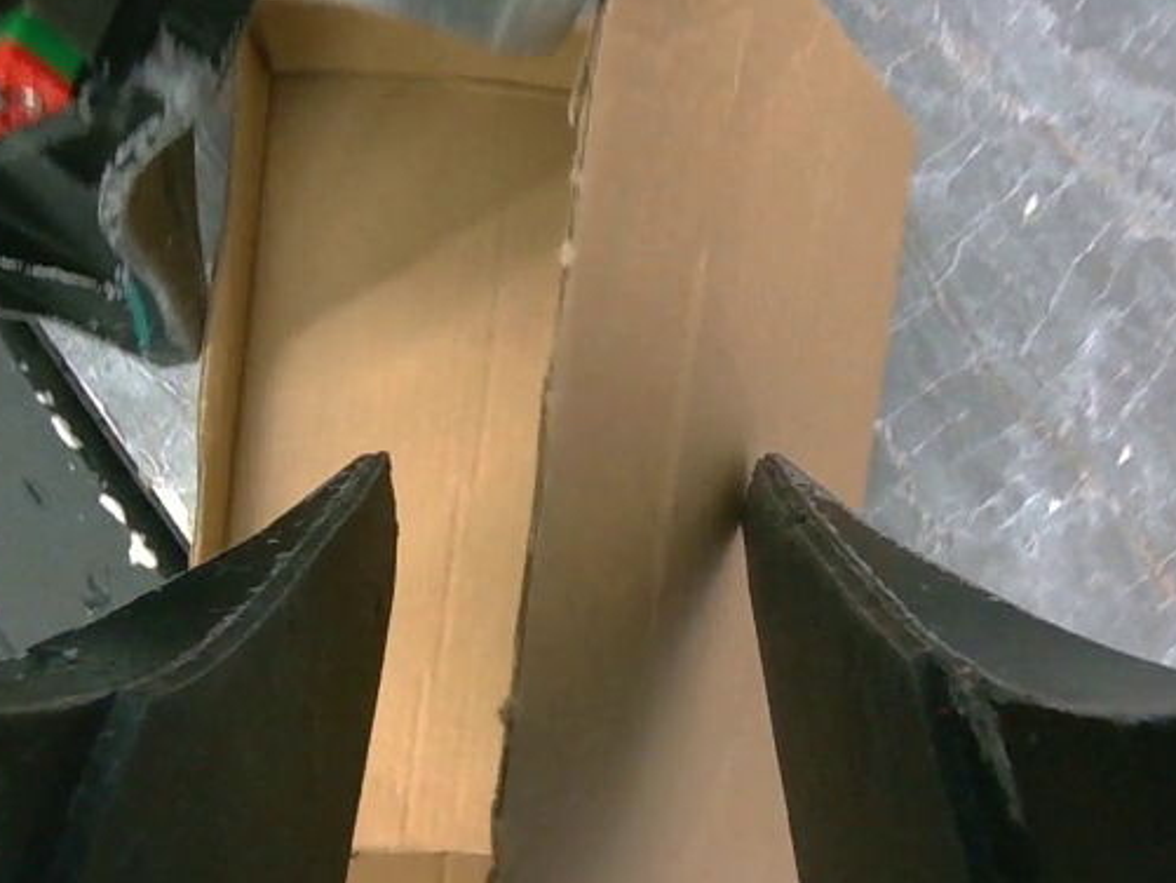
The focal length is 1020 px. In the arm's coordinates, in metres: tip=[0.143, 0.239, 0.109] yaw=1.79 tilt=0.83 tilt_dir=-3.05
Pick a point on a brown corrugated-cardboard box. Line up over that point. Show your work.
Brown corrugated-cardboard box: at (491, 332)
Spot straight below the gripper: (568, 474)
Error right in the picture ≈ -0.006 m
Error up in the picture ≈ 0.018 m
Picture right, in the arm's axes = (cos(yaw), sin(yaw)) = (cos(1.79), sin(1.79)) = (-0.217, 0.976)
Picture up, in the arm's axes = (-sin(yaw), cos(yaw)) = (-0.976, -0.217)
Move = error right · picture right + error up · picture up = -0.006 · (-0.217, 0.976) + 0.018 · (-0.976, -0.217) = (-0.016, -0.010) m
Goal = tip + move = (0.143, 0.239) + (-0.016, -0.010) = (0.127, 0.229) m
Length of the move = √((-0.016)² + (-0.010)²) = 0.019 m
Lined up to begin with (within 0.02 m)? 0.019 < 0.02, so yes
